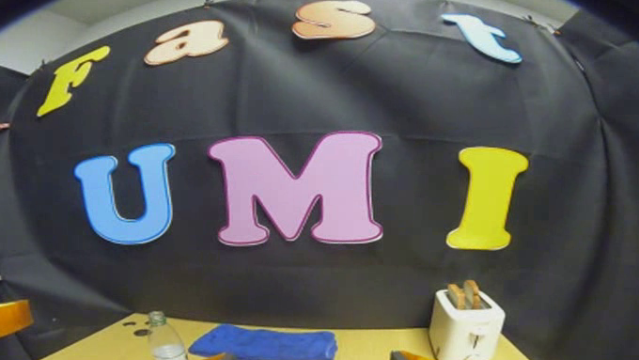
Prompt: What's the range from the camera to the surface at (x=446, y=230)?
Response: About 647 mm from the camera.

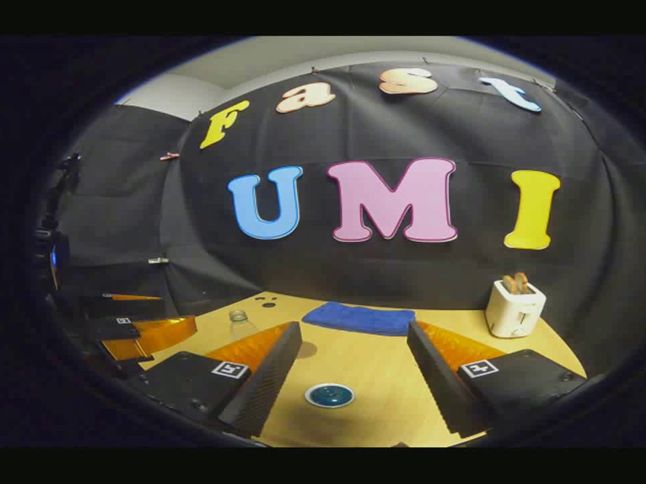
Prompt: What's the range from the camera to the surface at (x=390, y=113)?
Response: About 545 mm from the camera.

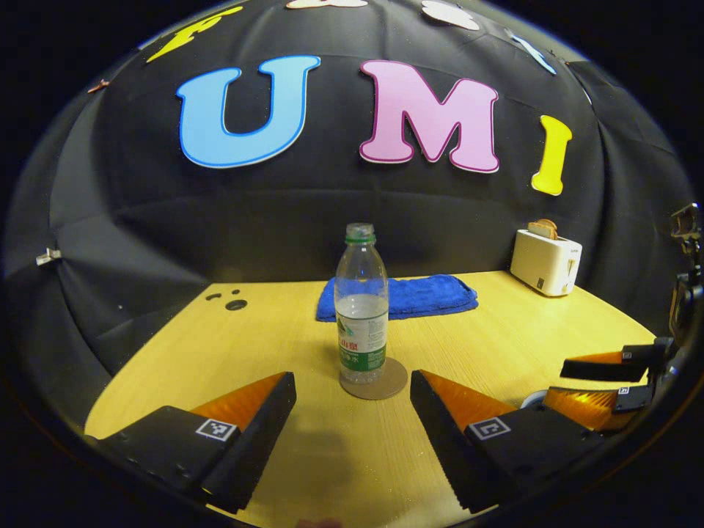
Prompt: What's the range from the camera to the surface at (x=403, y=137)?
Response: About 424 mm from the camera.

